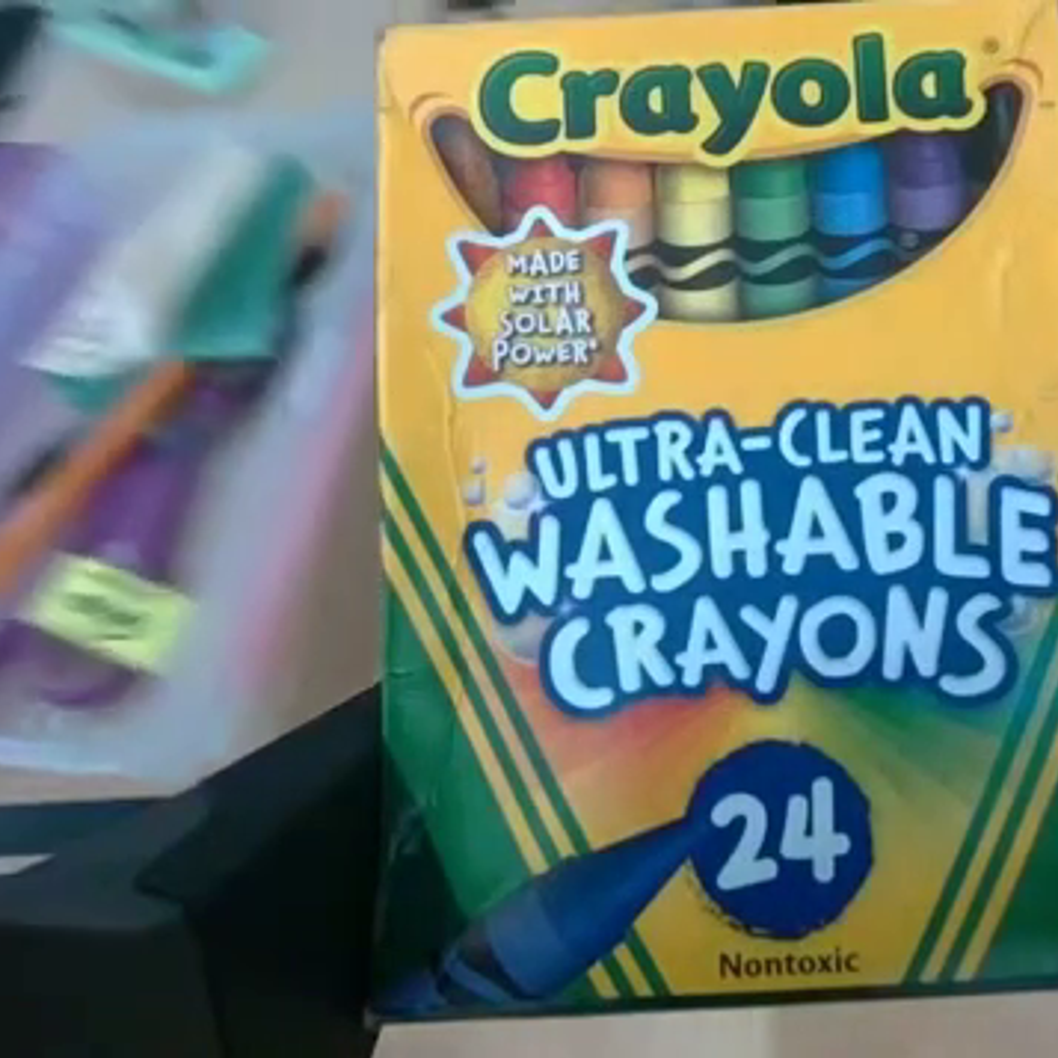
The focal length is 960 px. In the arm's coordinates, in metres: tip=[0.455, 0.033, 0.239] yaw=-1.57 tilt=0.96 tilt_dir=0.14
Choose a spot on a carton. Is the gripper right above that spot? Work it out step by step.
Carton: pixel (745, 508)
Going straight down, the gripper lands at: (754, 709)
Offset right in the picture ≈ 0.003 m
Offset up in the picture ≈ 0.006 m
Picture right, in the arm's axes = (cos(yaw), sin(yaw)) = (cos(-1.57), sin(-1.57)) = (0.001, -1.000)
Picture up, in the arm's axes = (-sin(yaw), cos(yaw)) = (1.000, 0.001)
Move = offset right · picture right + offset up · picture up = 0.003 · (0.001, -1.000) + 0.006 · (1.000, 0.001) = (0.006, -0.003) m
New position = tip + move = (0.455, 0.033) + (0.006, -0.003) = (0.461, 0.030) m
Length of the move = √(0.006² + (-0.003)²) = 0.007 m
Lined up (within 0.02 m)? 0.007 < 0.02, so yes
